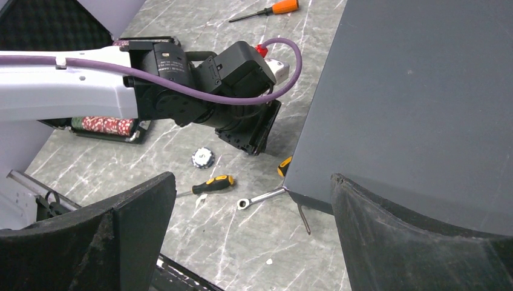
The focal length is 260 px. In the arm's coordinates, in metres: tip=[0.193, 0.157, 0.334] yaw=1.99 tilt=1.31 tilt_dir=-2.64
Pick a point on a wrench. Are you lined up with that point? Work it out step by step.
Wrench: at (244, 203)
Spot straight below the gripper: (311, 234)
Error right in the image ≈ -0.119 m
Error up in the image ≈ 0.057 m
Image right, in the arm's axes = (cos(yaw), sin(yaw)) = (cos(1.99), sin(1.99)) = (-0.407, 0.913)
Image up, in the arm's axes = (-sin(yaw), cos(yaw)) = (-0.913, -0.407)
Move = error right * image right + error up * image up = -0.119 * (-0.407, 0.913) + 0.057 * (-0.913, -0.407) = (-0.004, -0.132) m
Goal = tip + move = (0.193, 0.157) + (-0.004, -0.132) = (0.189, 0.025) m
Length of the move = sqrt((-0.004)^2 + (-0.132)^2) = 0.132 m
Lined up (within 0.02 m)? 0.132 >= 0.02, so no
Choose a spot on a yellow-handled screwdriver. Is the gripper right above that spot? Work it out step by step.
Yellow-handled screwdriver: at (221, 182)
Spot straight below the gripper: (311, 234)
Error right in the image ≈ -0.158 m
Error up in the image ≈ 0.093 m
Image right, in the arm's axes = (cos(yaw), sin(yaw)) = (cos(1.99), sin(1.99)) = (-0.407, 0.913)
Image up, in the arm's axes = (-sin(yaw), cos(yaw)) = (-0.913, -0.407)
Move = error right * image right + error up * image up = -0.158 * (-0.407, 0.913) + 0.093 * (-0.913, -0.407) = (-0.021, -0.182) m
Goal = tip + move = (0.193, 0.157) + (-0.021, -0.182) = (0.172, -0.025) m
Length of the move = sqrt((-0.021)^2 + (-0.182)^2) = 0.183 m
Lined up (within 0.02 m)? 0.183 >= 0.02, so no
